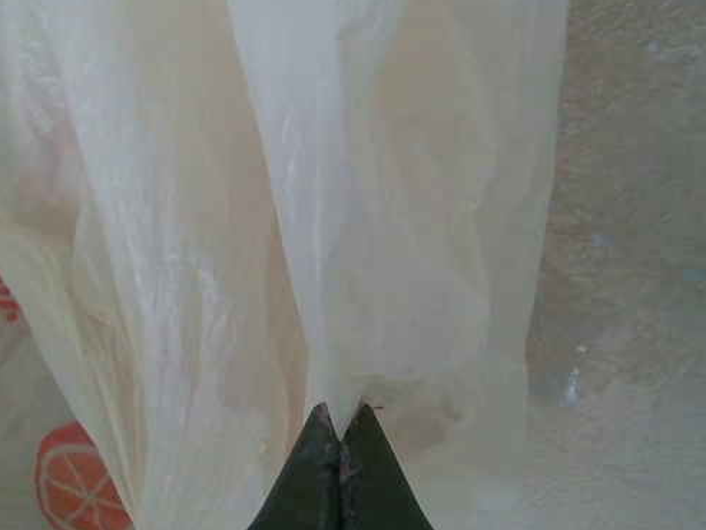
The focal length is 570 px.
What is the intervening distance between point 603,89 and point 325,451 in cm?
14.8

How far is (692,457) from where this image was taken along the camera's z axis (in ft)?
0.535

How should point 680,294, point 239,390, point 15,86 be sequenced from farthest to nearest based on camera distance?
point 15,86
point 239,390
point 680,294

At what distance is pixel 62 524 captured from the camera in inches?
8.65

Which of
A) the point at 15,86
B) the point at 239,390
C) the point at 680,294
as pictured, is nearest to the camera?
the point at 680,294

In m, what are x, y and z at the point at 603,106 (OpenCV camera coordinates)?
(0.076, -0.048, 0.171)

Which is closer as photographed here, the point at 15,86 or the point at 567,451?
the point at 567,451

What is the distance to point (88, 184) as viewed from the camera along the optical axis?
209mm

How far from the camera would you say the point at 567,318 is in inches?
6.80

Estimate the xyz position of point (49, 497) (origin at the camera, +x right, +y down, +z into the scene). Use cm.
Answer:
(-12.0, 9.2, 22.1)

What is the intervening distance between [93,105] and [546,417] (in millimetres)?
196

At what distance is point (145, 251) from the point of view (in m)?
0.200

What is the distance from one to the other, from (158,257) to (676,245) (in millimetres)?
167

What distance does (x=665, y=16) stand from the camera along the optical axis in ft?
0.547

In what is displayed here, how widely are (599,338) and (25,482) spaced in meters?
0.220

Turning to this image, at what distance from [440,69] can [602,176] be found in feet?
0.199

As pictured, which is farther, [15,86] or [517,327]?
[15,86]

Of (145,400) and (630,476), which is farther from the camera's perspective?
(145,400)

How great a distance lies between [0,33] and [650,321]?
0.882 ft

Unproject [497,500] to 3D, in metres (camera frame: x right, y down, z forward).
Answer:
(0.044, 0.072, 0.176)

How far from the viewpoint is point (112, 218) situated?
0.204 meters

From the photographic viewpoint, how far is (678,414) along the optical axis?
16.4cm

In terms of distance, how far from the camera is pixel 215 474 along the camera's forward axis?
0.187 meters
